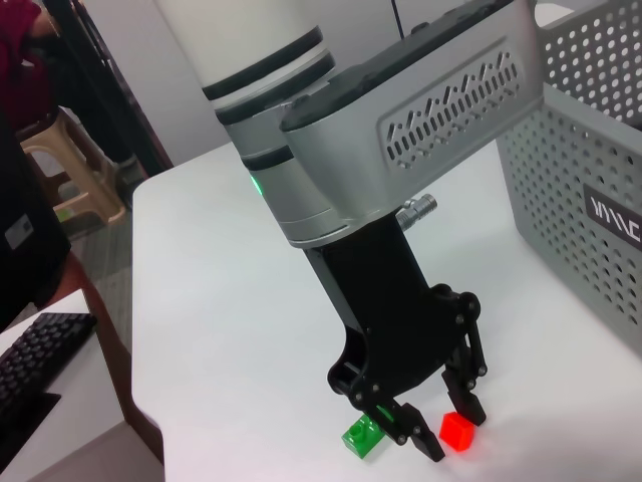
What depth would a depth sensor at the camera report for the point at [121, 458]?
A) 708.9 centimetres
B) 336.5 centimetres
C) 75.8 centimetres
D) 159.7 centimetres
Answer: C)
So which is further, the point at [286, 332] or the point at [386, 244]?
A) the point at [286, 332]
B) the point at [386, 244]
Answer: A)
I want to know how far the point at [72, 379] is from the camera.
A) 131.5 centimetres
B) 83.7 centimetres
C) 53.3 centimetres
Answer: B)
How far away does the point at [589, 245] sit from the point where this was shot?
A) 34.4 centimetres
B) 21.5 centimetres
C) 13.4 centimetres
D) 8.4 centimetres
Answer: A)
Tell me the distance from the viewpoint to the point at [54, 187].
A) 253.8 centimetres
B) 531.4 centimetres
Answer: A)
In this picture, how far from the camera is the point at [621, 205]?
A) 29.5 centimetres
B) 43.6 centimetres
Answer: A)
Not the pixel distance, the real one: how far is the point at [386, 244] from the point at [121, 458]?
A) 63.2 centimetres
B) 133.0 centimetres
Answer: A)
